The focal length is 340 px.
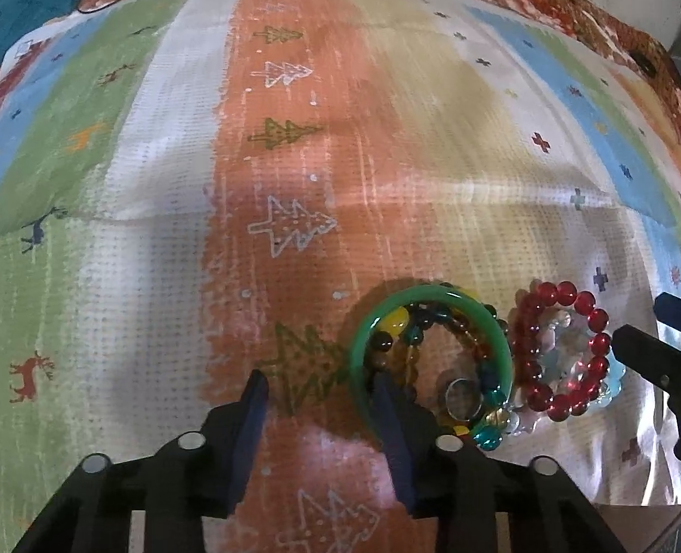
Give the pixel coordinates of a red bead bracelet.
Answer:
[564, 290]

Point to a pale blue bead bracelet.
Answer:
(612,385)

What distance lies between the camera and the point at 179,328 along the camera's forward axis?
129 millimetres

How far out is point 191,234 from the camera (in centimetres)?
14.8

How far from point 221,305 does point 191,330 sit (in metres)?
0.017

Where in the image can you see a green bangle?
[422,296]

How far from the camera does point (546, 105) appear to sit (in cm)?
24.4

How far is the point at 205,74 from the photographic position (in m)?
0.199

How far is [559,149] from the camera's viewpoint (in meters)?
0.216

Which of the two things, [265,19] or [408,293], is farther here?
[265,19]

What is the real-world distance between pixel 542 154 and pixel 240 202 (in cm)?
21.4

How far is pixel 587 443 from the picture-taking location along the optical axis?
0.433ft

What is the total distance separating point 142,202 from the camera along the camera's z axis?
0.149 m

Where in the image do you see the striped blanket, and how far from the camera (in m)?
(123, 156), 0.160 m

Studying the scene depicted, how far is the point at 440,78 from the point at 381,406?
24.9 cm

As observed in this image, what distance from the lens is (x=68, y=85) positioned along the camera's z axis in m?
0.193

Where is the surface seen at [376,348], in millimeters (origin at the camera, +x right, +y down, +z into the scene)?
(15, 31, 140)

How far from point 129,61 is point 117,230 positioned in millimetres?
194

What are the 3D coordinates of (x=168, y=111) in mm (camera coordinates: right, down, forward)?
(-111, -111, 180)

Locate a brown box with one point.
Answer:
[662, 548]

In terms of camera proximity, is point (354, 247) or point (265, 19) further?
point (265, 19)

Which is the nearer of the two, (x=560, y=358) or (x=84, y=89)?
(x=560, y=358)
